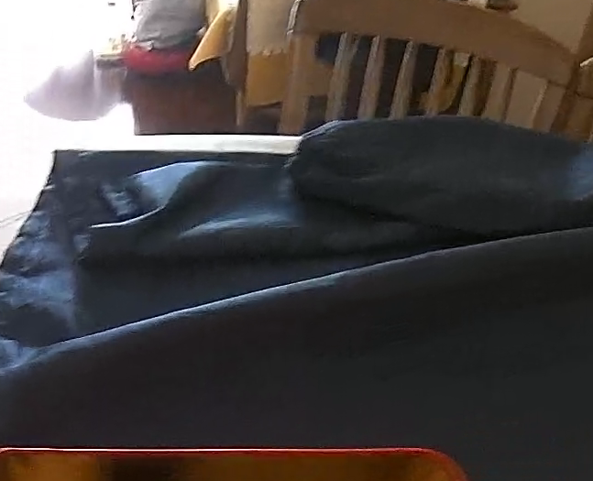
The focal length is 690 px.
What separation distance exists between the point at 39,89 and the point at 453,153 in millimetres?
2298

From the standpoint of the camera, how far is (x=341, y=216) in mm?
477

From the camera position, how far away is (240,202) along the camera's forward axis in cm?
47.1

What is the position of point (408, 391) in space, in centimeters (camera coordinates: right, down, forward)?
(5.9, 7.8, 35.1)

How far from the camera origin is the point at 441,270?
0.377 meters

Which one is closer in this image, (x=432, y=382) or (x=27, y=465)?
(x=27, y=465)

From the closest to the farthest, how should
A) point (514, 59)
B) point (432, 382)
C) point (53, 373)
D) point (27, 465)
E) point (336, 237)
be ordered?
point (27, 465) → point (53, 373) → point (432, 382) → point (336, 237) → point (514, 59)

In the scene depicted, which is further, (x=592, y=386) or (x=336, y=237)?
(x=336, y=237)

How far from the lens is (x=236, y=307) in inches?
13.29

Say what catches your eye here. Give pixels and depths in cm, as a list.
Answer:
- open tin (211,457): 23.3 cm
- dark navy cloth (486,324): 38.7 cm

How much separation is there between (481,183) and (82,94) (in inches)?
87.31

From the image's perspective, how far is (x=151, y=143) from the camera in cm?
52.1

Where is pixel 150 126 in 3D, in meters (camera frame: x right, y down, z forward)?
(-0.477, -0.389, 2.242)

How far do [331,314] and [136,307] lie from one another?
11.3 centimetres

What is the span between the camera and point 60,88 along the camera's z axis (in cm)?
248.0

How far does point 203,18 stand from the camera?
92.10 inches

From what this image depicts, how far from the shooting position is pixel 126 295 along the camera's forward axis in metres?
0.388

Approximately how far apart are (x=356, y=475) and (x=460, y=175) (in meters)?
0.293
